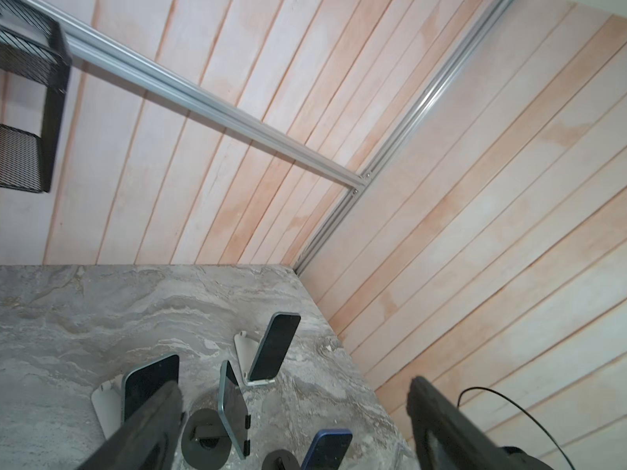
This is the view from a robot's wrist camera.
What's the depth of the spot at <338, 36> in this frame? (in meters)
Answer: The camera is separated from the spot at <338, 36> by 0.528 meters.
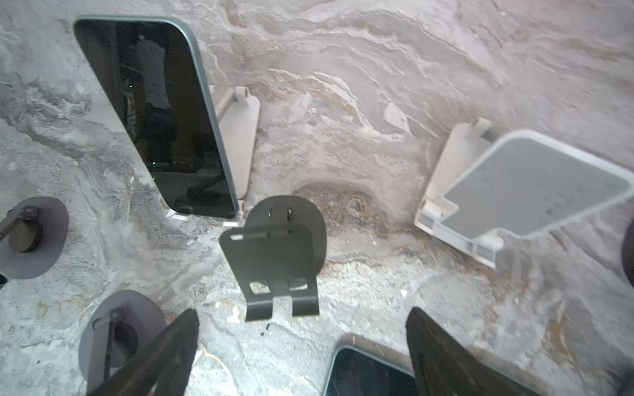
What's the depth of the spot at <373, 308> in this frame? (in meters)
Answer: The camera is separated from the spot at <373, 308> by 0.197 meters.
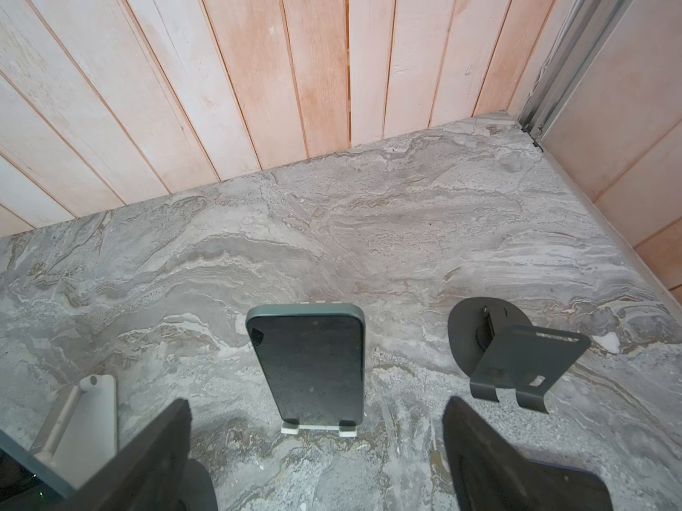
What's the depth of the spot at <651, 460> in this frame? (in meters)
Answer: The camera is separated from the spot at <651, 460> by 0.258 meters.
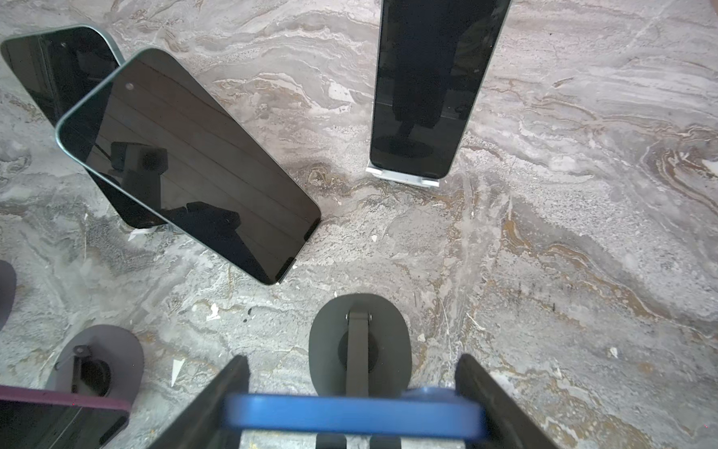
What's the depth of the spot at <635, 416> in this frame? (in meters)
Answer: The camera is separated from the spot at <635, 416> by 0.203 meters.
